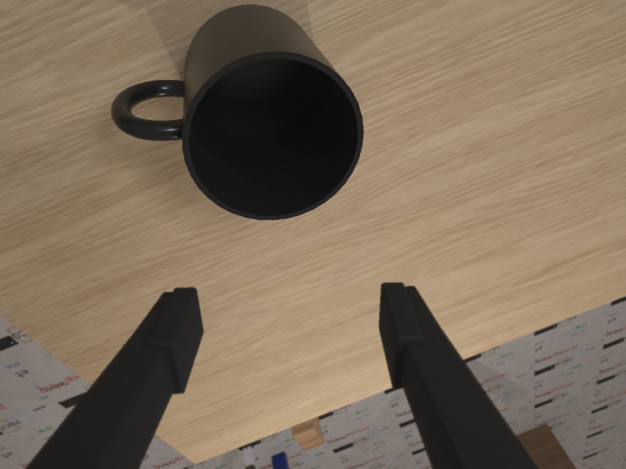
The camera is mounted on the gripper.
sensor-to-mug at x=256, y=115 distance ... 12.1 inches
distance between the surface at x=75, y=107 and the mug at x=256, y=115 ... 4.5 inches
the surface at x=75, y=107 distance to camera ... 11.1 inches
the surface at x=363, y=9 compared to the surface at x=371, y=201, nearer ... the surface at x=363, y=9
